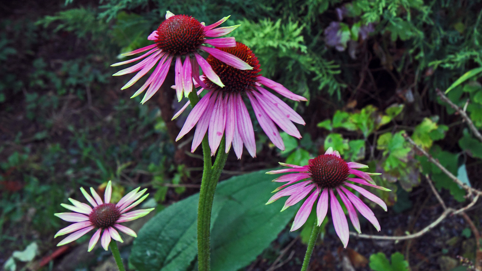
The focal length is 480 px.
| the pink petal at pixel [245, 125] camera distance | 10.9 in |
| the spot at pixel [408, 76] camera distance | 23.0 in |
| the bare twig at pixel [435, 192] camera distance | 16.7 in |
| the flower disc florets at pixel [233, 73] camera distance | 11.6 in |
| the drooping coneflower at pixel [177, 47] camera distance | 11.1 in |
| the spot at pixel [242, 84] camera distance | 11.5 in |
